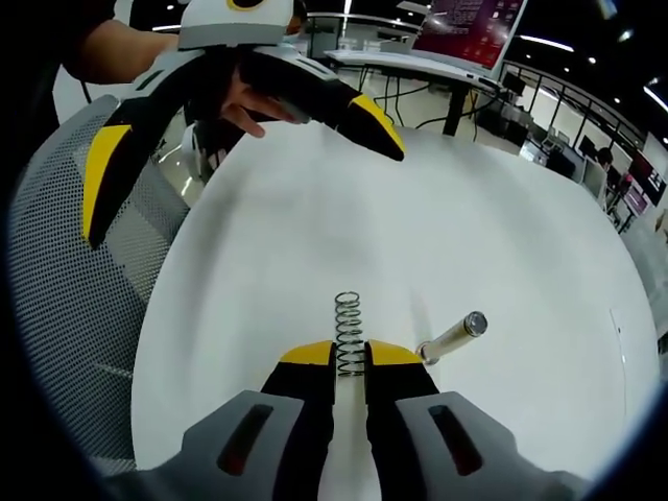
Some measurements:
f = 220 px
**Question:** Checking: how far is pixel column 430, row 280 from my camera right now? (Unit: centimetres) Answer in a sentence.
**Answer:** In camera coordinates, pixel column 430, row 280 has a depth of 16.0 cm.

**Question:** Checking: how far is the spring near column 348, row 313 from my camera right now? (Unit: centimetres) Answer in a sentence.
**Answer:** In camera coordinates, the spring near column 348, row 313 has a depth of 13.9 cm.

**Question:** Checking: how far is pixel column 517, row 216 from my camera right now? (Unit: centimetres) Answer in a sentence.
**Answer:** In camera coordinates, pixel column 517, row 216 has a depth of 23.1 cm.

